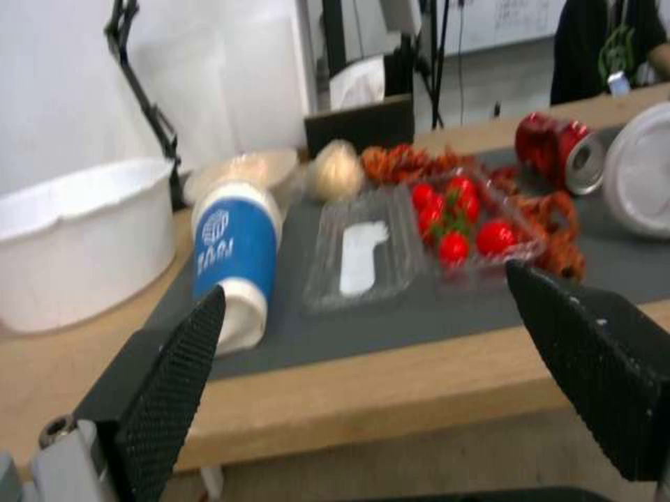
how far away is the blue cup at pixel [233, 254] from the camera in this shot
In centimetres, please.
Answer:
Its depth is about 28.5 cm.
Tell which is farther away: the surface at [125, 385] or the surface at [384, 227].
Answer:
The more distant is the surface at [384, 227].
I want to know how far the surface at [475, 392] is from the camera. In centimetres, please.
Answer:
About 21.2 cm.
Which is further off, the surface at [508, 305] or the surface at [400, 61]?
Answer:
I think the surface at [400, 61].
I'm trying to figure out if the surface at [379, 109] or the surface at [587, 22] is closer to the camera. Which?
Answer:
The nearer one is the surface at [379, 109].
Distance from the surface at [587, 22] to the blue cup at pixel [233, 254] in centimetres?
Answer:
Around 210.3 cm, point to point.
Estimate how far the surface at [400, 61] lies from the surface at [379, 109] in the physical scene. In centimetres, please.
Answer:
approx 168.2 cm
